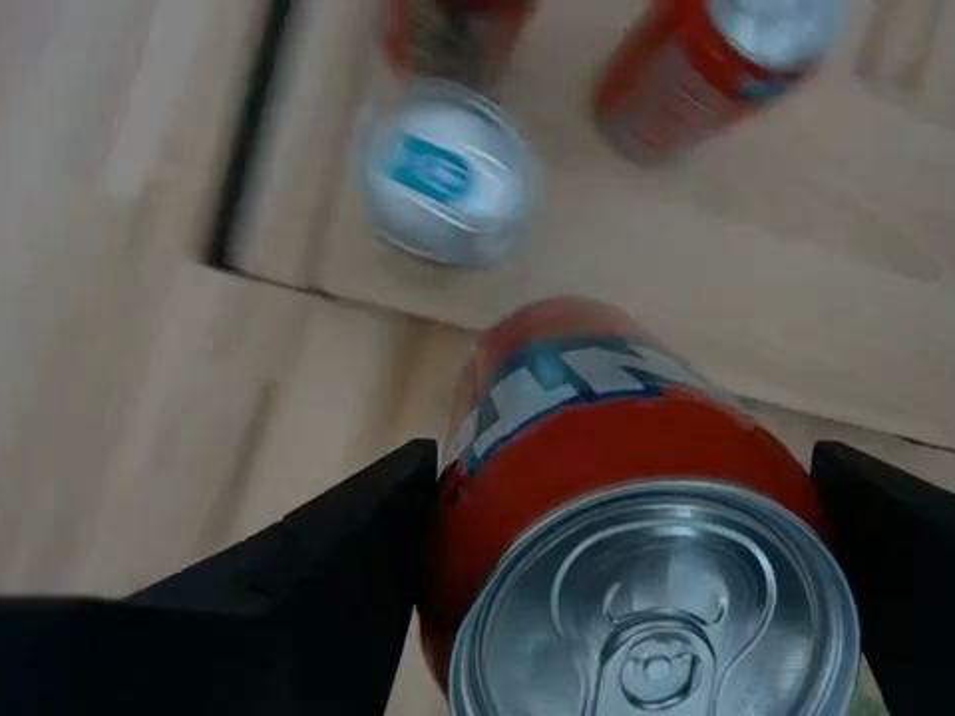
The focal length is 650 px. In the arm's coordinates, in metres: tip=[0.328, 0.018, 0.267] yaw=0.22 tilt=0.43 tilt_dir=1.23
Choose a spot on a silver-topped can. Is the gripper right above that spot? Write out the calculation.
Silver-topped can: at (446, 168)
Going straight down, the gripper lands at: (626, 476)
Offset right in the picture: about -0.026 m
Offset up in the picture: about 0.081 m
Picture right, in the arm's axes = (cos(yaw), sin(yaw)) = (cos(0.22), sin(0.22)) = (0.976, 0.218)
Picture up, in the arm's axes = (-sin(yaw), cos(yaw)) = (-0.218, 0.976)
Move = offset right * picture right + offset up * picture up = -0.026 * (0.976, 0.218) + 0.081 * (-0.218, 0.976) = (-0.043, 0.073) m
Goal = tip + move = (0.328, 0.018) + (-0.043, 0.073) = (0.285, 0.091) m
Distance to move = sqrt((-0.043)^2 + 0.073^2) = 0.085 m
Lined up (within 0.02 m)? 0.085 >= 0.02, so no
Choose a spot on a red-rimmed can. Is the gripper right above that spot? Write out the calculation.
Red-rimmed can: at (631, 518)
Going straight down, the gripper lands at: (626, 476)
Offset right in the picture: about -0.010 m
Offset up in the picture: about 0.000 m
Picture right, in the arm's axes = (cos(yaw), sin(yaw)) = (cos(0.22), sin(0.22)) = (0.976, 0.218)
Picture up, in the arm's axes = (-sin(yaw), cos(yaw)) = (-0.218, 0.976)
Move = offset right * picture right + offset up * picture up = -0.010 * (0.976, 0.218) + 0.000 * (-0.218, 0.976) = (-0.010, -0.002) m
Goal = tip + move = (0.328, 0.018) + (-0.010, -0.002) = (0.318, 0.016) m
Distance to move = sqrt((-0.010)^2 + (-0.002)^2) = 0.010 m
Lined up (within 0.02 m)? 0.010 < 0.02, so yes
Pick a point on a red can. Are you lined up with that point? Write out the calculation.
Red can: at (715, 56)
Going straight down, the gripper lands at: (626, 476)
Offset right in the picture: about 0.070 m
Offset up in the picture: about 0.132 m
Picture right, in the arm's axes = (cos(yaw), sin(yaw)) = (cos(0.22), sin(0.22)) = (0.976, 0.218)
Picture up, in the arm's axes = (-sin(yaw), cos(yaw)) = (-0.218, 0.976)
Move = offset right * picture right + offset up * picture up = 0.070 * (0.976, 0.218) + 0.132 * (-0.218, 0.976) = (0.040, 0.144) m
Goal = tip + move = (0.328, 0.018) + (0.040, 0.144) = (0.368, 0.162) m
Distance to move = sqrt(0.040^2 + 0.144^2) = 0.149 m
Lined up (within 0.02 m)? 0.149 >= 0.02, so no
